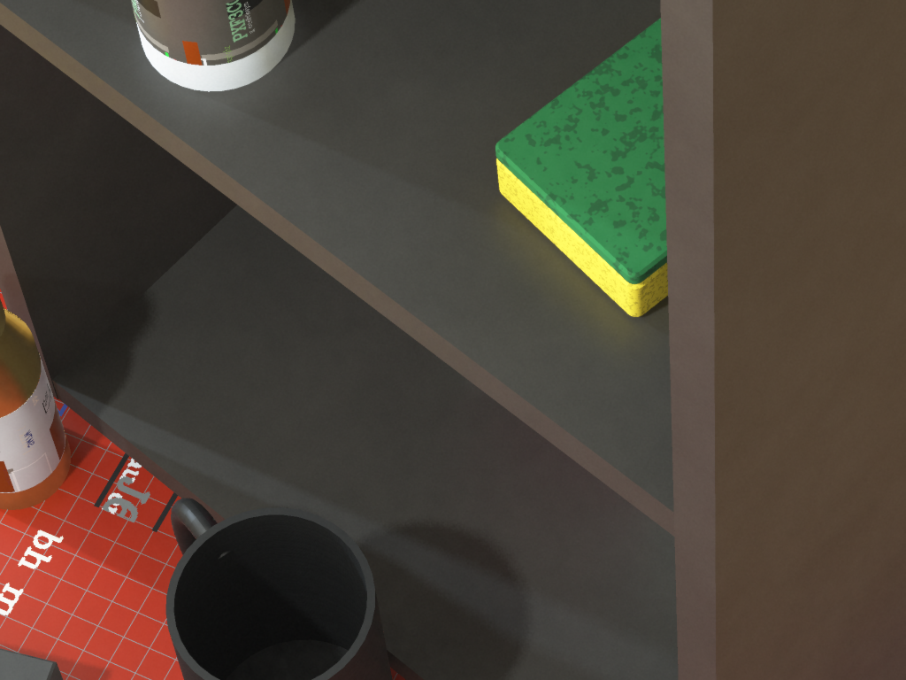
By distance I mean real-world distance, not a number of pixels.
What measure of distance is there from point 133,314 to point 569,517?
0.671 ft

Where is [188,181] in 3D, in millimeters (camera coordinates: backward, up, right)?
(-1477, 65, -108)

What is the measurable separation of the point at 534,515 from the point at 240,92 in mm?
320

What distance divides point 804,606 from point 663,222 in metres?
0.160

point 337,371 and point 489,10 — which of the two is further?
point 337,371

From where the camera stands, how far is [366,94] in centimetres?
117.4

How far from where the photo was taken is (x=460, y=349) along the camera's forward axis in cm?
112.4

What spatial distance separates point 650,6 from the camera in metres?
1.184

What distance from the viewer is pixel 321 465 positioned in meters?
1.459

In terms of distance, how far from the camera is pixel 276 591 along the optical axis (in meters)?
1.395

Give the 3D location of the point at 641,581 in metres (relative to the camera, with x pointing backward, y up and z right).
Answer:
(-1.424, -0.095, 0.074)

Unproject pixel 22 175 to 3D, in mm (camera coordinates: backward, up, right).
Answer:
(-1373, 62, -163)

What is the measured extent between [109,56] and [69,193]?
226 mm

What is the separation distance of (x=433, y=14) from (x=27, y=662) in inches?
13.66

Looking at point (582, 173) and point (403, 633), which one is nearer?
point (582, 173)

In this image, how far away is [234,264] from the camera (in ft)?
4.949

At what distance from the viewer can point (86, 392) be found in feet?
4.865

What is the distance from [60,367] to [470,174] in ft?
1.231

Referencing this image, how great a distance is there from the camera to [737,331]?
988mm

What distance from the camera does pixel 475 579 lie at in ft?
4.689
